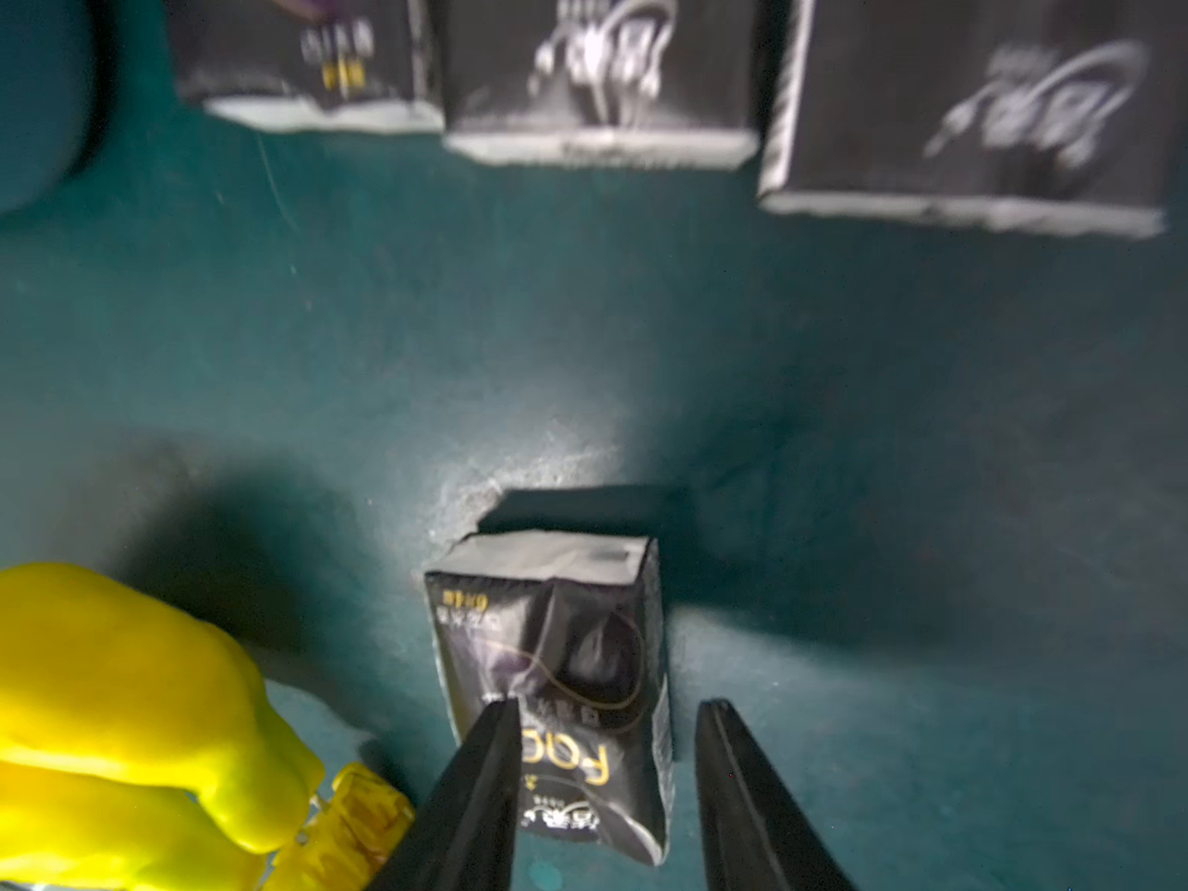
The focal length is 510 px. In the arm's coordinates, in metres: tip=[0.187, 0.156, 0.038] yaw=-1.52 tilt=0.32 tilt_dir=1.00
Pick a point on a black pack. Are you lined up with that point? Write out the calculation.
Black pack: at (542, 603)
Spot straight below the gripper: (593, 729)
Error right in the image ≈ -0.010 m
Error up in the image ≈ 0.023 m
Image right, in the arm's axes = (cos(yaw), sin(yaw)) = (cos(-1.52), sin(-1.52)) = (0.051, -0.999)
Image up, in the arm's axes = (-sin(yaw), cos(yaw)) = (0.999, 0.051)
Move = error right · image right + error up · image up = -0.010 · (0.051, -0.999) + 0.023 · (0.999, 0.051) = (0.022, 0.011) m
New position = tip + move = (0.187, 0.156) + (0.022, 0.011) = (0.209, 0.167) m
Length of the move = √(0.022² + 0.011²) = 0.025 m
Lined up (within 0.02 m)? 0.025 ≥ 0.02, so no
